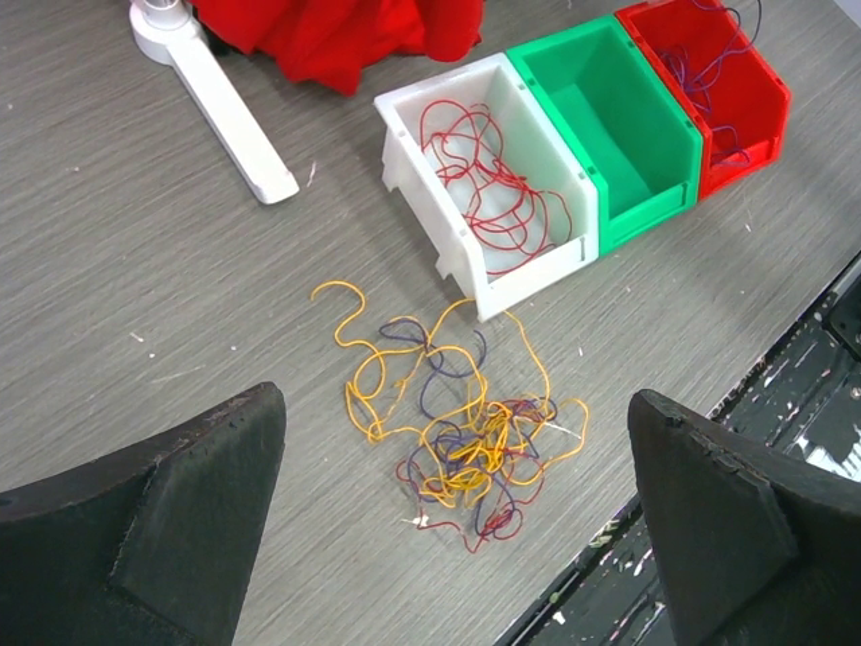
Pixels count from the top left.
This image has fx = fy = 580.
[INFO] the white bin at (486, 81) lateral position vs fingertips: Right by 21 mm
